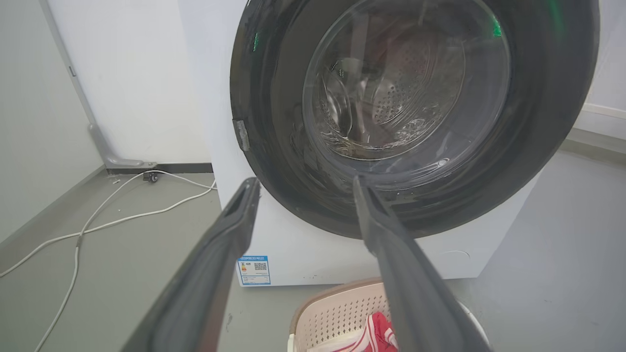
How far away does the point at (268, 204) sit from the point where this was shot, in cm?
~45.4 centimetres.
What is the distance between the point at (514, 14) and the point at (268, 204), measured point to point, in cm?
~45.9 centimetres.
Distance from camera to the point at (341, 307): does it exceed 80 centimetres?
No.
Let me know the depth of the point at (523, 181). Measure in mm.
~382 millimetres.
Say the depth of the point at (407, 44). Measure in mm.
~355 millimetres.
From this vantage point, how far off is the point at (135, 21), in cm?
~77.9 centimetres.
